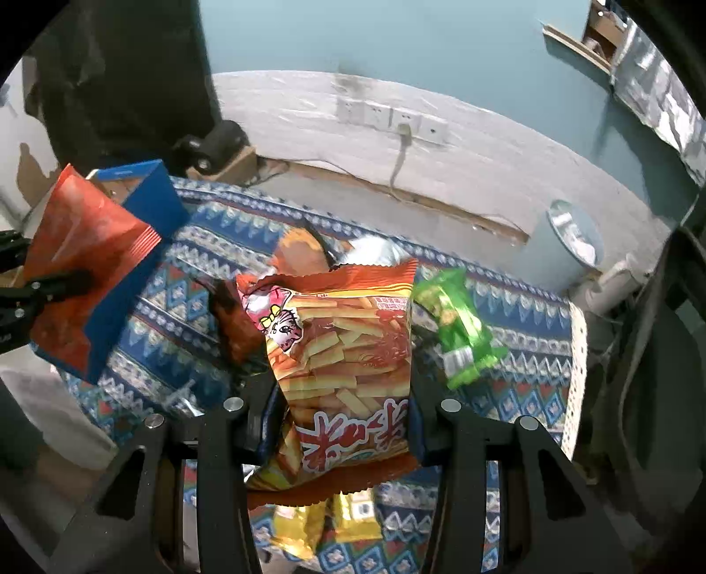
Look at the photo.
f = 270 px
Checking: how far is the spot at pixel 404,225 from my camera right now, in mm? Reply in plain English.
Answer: Roughly 874 mm.
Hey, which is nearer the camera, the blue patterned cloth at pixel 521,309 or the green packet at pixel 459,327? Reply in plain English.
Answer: Pretty sure it's the green packet.
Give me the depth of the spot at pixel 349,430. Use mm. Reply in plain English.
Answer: Maybe 76 mm.
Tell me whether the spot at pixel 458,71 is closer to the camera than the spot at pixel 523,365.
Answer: No
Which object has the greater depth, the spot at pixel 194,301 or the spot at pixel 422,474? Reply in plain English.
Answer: The spot at pixel 194,301.
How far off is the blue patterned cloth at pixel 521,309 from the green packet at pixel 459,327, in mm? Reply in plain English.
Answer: Looks like 126 mm.
